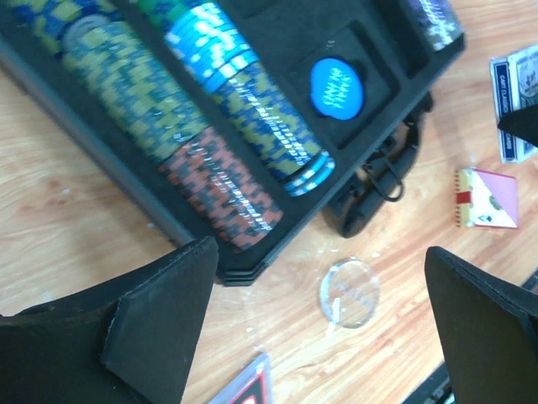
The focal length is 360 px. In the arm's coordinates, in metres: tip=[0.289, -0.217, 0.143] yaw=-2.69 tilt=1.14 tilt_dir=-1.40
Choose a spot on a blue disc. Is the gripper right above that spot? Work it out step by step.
Blue disc: pixel (336, 84)
Spot straight below the gripper: (249, 257)
Error right in the image ≈ 0.067 m
Error up in the image ≈ 0.139 m
Image right, in the arm's axes = (cos(yaw), sin(yaw)) = (cos(-2.69), sin(-2.69)) = (-0.900, -0.436)
Image up, in the arm's axes = (-sin(yaw), cos(yaw)) = (0.436, -0.900)
Move = error right · image right + error up · image up = 0.067 · (-0.900, -0.436) + 0.139 · (0.436, -0.900) = (0.000, -0.154) m
Goal = tip + move = (0.289, -0.217) + (0.000, -0.154) = (0.289, -0.371) m
Length of the move = √(0.000² + (-0.154)²) = 0.154 m
Lined up (within 0.02 m)? 0.154 ≥ 0.02, so no
